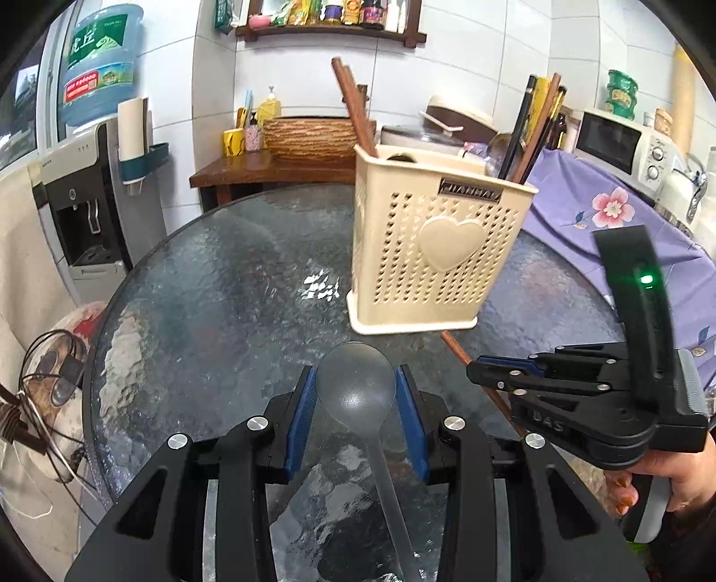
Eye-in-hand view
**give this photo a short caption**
two grippers at a kitchen table

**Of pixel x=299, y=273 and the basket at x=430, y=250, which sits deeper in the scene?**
pixel x=299, y=273

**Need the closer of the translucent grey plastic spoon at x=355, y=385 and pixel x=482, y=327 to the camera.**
the translucent grey plastic spoon at x=355, y=385

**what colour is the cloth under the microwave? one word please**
purple

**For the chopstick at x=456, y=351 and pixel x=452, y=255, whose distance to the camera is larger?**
the chopstick at x=456, y=351

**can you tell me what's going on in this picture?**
a black gripper is positioned around a grey spoon on a round glass table, with a utensil holder behind it and a second hand-held gripper by a chopstick on the right.

